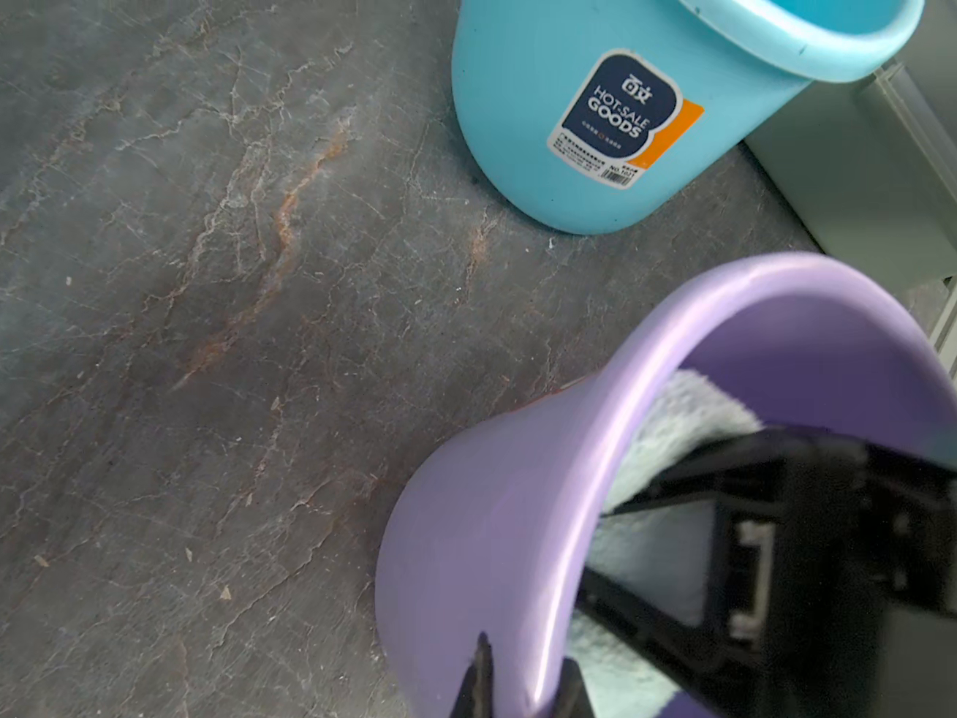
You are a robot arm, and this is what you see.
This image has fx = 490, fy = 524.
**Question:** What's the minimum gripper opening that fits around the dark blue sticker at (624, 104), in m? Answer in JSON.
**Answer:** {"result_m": 0.038}

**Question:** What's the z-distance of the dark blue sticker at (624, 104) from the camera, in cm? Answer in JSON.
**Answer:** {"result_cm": 22.7}

